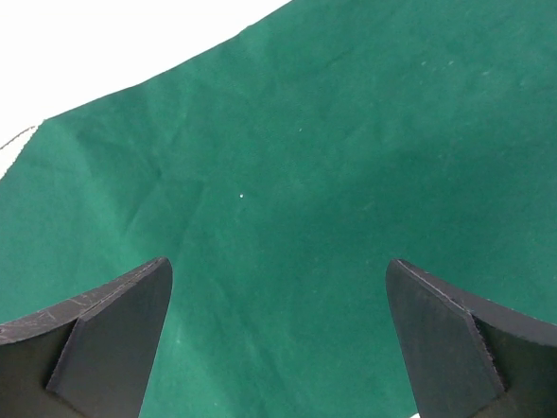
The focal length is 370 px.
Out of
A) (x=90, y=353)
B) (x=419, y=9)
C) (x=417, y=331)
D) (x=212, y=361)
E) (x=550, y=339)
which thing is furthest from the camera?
(x=419, y=9)

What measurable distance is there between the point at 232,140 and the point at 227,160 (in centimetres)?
1.7

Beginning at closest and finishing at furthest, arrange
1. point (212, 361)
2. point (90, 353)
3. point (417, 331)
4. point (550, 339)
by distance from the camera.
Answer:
point (550, 339)
point (90, 353)
point (417, 331)
point (212, 361)

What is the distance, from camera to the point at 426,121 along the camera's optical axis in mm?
259

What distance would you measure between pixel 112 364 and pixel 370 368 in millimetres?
203

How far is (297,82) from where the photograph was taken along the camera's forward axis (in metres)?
0.27

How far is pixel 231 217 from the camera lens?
0.847 ft

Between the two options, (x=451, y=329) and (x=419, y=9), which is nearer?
(x=451, y=329)

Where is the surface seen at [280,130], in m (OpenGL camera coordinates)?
(0.001, 0.057, -0.275)

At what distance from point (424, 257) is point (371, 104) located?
115 mm

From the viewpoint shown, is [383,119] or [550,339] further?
[383,119]

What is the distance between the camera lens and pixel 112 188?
245mm

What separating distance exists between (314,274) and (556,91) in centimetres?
20.4

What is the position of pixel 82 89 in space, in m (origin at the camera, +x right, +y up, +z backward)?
(-0.153, 0.093, -0.290)

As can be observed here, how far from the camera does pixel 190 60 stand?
11.07 inches

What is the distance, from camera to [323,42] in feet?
0.88

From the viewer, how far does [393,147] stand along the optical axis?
0.26 m

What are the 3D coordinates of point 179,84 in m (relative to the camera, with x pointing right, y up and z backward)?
(-0.074, 0.093, -0.279)

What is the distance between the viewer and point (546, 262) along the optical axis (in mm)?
251

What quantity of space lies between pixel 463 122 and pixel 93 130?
0.832 ft

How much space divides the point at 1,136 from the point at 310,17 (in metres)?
0.26

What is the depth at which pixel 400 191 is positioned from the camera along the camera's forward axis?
264mm

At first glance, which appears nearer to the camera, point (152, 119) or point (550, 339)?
point (550, 339)
